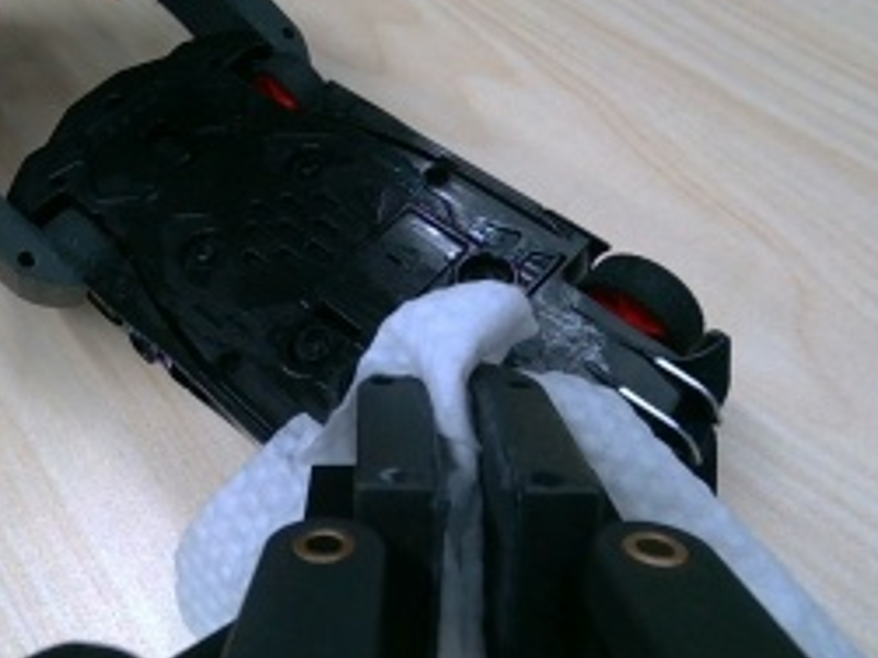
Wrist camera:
Operator: please estimate depth for the wheel
In centimeters, please.
Robot: 11.7
Operator: What is the real-world size of the wheel at its longest in centimeters?
Robot: 2.0
